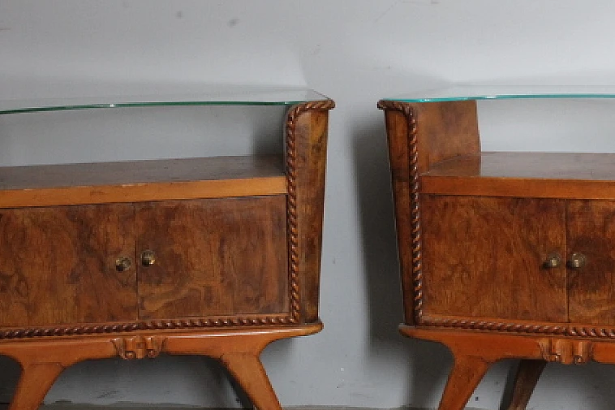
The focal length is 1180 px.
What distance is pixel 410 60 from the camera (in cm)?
281

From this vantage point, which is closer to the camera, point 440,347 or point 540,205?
point 540,205

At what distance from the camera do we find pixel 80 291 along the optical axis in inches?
98.1

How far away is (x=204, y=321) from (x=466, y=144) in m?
0.72

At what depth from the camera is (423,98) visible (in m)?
2.36

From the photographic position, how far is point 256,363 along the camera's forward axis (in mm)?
2549

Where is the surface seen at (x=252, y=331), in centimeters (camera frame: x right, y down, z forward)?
(-12, 27, 252)

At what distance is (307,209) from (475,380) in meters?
0.50

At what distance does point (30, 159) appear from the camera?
2.97m

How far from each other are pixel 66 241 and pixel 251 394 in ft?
1.69

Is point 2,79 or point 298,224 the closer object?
point 298,224

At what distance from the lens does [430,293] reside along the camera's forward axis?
2468 mm

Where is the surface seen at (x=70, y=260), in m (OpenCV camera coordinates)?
(-0.49, 0.12, 2.48)

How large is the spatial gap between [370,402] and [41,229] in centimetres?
98

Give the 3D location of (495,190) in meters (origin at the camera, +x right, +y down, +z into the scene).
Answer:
(0.38, -0.03, 2.35)

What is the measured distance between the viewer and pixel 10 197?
2449 mm

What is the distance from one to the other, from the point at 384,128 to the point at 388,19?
0.85 ft

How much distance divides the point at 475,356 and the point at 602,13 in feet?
2.79

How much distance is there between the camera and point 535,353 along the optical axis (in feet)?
7.83

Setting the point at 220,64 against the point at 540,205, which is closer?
the point at 540,205

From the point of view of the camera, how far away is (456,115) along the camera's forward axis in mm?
2658
